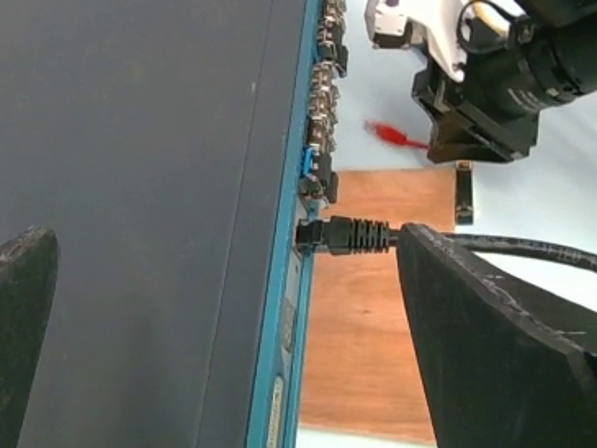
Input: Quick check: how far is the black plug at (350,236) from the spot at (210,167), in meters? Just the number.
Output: 0.058
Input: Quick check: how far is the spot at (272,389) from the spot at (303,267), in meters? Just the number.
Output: 0.058
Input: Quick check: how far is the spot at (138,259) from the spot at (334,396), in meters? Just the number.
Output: 0.295
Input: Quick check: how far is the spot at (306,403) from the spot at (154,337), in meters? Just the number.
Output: 0.297
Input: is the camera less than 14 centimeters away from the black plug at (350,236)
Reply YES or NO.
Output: NO
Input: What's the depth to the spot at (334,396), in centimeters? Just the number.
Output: 48.7
